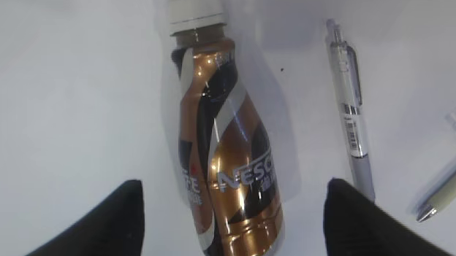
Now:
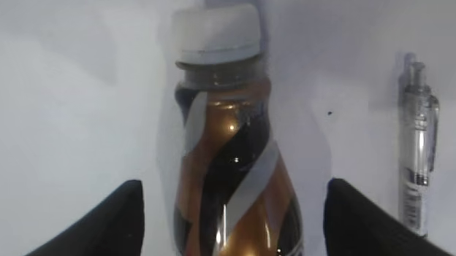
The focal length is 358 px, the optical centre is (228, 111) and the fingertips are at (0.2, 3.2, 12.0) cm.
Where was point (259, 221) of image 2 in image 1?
[236, 133]
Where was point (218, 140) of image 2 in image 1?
[203, 80]
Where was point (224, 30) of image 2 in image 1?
[199, 6]
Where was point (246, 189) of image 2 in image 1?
[225, 112]
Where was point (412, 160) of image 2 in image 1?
[344, 95]
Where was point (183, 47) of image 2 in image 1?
[172, 21]
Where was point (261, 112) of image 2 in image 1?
[230, 60]
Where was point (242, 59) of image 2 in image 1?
[213, 24]
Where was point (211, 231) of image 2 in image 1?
[205, 143]
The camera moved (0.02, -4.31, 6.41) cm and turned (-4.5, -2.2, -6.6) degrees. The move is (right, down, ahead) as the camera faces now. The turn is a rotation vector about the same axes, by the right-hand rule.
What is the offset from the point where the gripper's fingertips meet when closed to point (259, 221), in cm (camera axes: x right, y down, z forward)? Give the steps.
In image 1: (236, 133)
Lens distortion: small
Without the rotation = (236, 133) rotated by (4.5, 2.2, 6.6) degrees = (249, 106)
Parallax in y = 106 - 221 = -115 px
Pixels from centre = 106 - 111 = -5 px
Depth = (focal length * move down - pixels from centre * move ahead) / parallax = (358 * (-4.31) - (-5) * 6.41) / (-115) = (-1542.98 - (-32.05)) / (-115) = -1510.93 / (-115) = 13.1 cm
Right of the camera = (x - centre x) * depth / focal length = (259 - 228) * 13.1 / 358 = 1.1 cm
Down from the camera = (y - centre y) * depth / focal length = (221 - 111) * 13.1 / 358 = 4.0 cm
From the fingertips = (right, down, depth) - fingertips = (1.1, 4.0, 13.1) - (0.2, 3.2, 12.0) = (0.9, 0.8, 1.1) cm
Between the fingers? maybe
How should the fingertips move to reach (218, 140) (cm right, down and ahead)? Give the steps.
In image 1: (203, 80)
Lens distortion: small
Without the rotation = (203, 80) rotated by (4.5, 2.2, 6.6) degrees = (222, 50)
Parallax in y = 50 - 140 = -90 px
Pixels from centre = 50 - 111 = -61 px
Depth = (focal length * move down - pixels from centre * move ahead) / parallax = (358 * (-4.31) - (-61) * 6.41) / (-90) = (-1542.98 - (-391.01)) / (-90) = -1151.97 / (-90) = 12.8 cm
Right of the camera = (x - centre x) * depth / focal length = (218 - 228) * 12.8 / 358 = -0.4 cm
Down from the camera = (y - centre y) * depth / focal length = (140 - 111) * 12.8 / 358 = 1.0 cm
From the fingertips = (right, down, depth) - fingertips = (-0.4, 1.0, 12.8) - (0.2, 3.2, 12.0) = (-0.6, -2.2, 0.8) cm
Between the fingers? maybe
